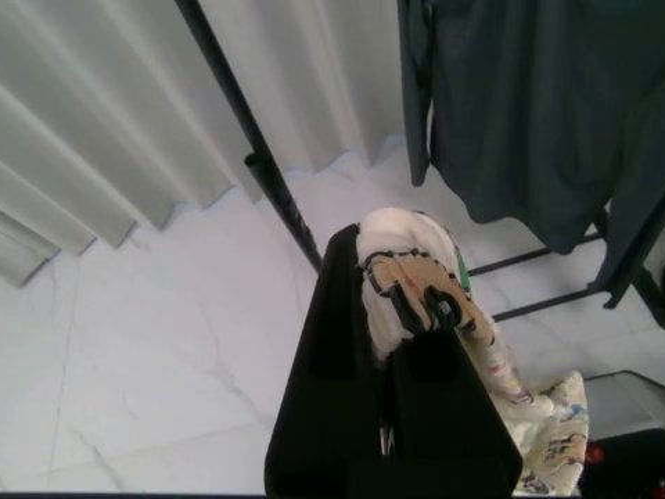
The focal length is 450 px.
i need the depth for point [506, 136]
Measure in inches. ~27.6 in
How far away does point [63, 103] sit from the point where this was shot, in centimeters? ~114.5 cm
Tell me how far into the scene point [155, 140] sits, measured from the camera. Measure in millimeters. ~1306 mm
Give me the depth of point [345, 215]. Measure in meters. ~1.436 m
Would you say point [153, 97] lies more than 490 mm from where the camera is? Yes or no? yes
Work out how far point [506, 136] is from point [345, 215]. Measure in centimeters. ~77.3 cm
